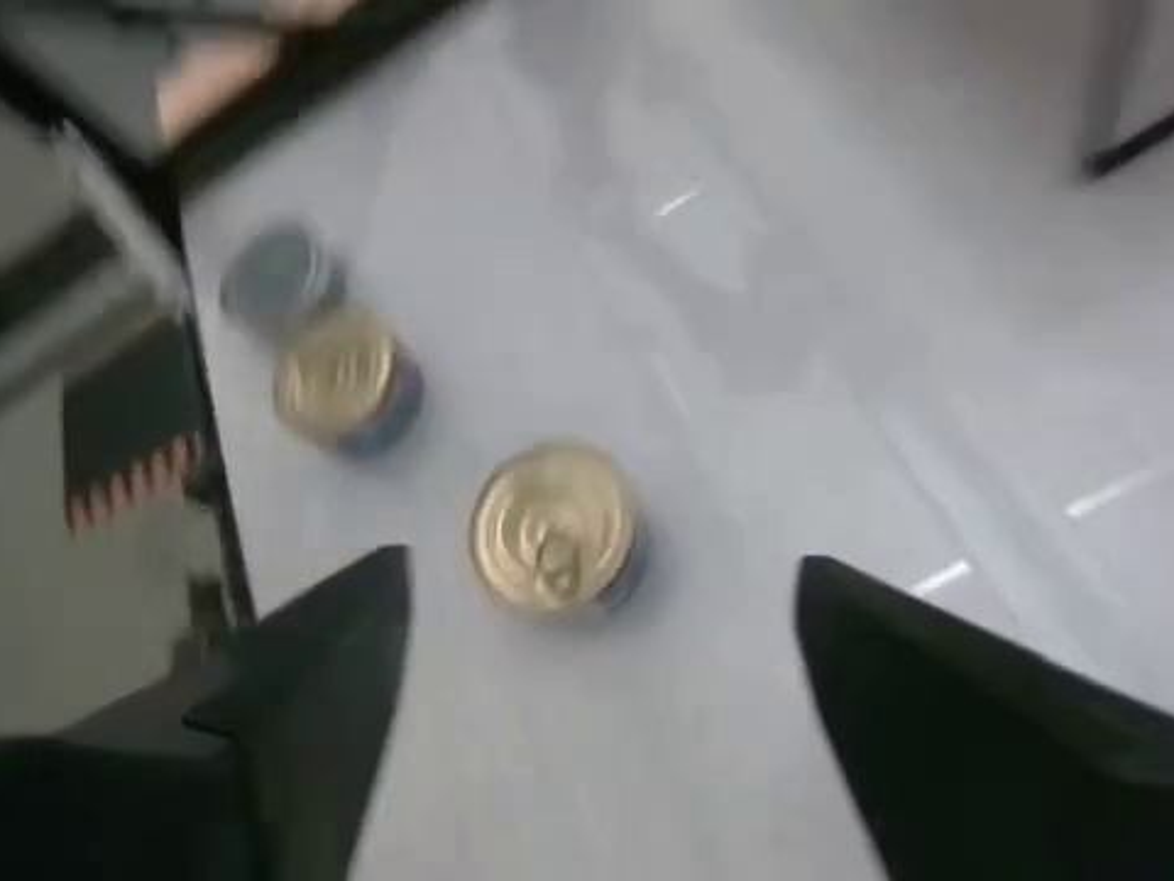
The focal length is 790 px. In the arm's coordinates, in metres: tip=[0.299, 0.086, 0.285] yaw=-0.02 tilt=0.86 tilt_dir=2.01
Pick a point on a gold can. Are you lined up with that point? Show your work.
Gold can: pixel (553, 529)
Where the gripper would land, going straight down: (862, 708)
Error right in the picture ≈ -0.127 m
Error up in the picture ≈ 0.084 m
Picture right, in the arm's axes = (cos(yaw), sin(yaw)) = (cos(-0.02), sin(-0.02)) = (1.000, -0.020)
Picture up, in the arm's axes = (-sin(yaw), cos(yaw)) = (0.020, 1.000)
Move = error right * picture right + error up * picture up = -0.127 * (1.000, -0.020) + 0.084 * (0.020, 1.000) = (-0.125, 0.087) m
Goal = tip + move = (0.299, 0.086) + (-0.125, 0.087) = (0.174, 0.173) m
Length of the move = sqrt((-0.125)^2 + 0.087^2) = 0.152 m
Lined up (within 0.02 m)? 0.152 >= 0.02, so no
